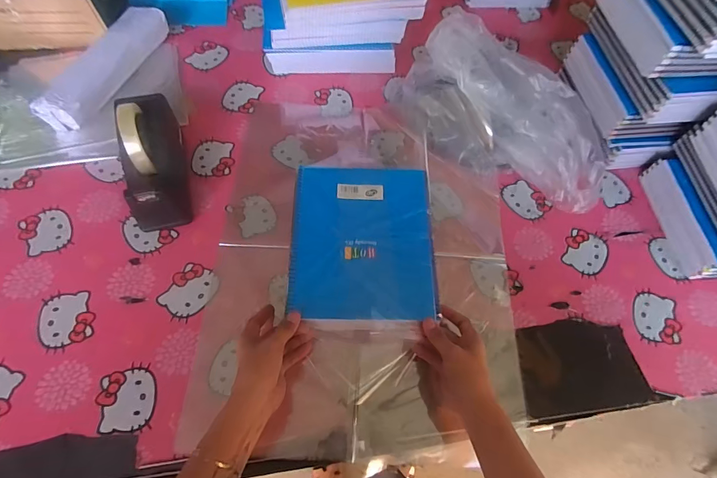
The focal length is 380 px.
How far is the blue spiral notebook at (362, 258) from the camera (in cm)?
56.1
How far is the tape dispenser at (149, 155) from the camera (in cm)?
58.9
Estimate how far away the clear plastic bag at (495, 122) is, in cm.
63.2
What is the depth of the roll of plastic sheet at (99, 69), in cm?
71.3
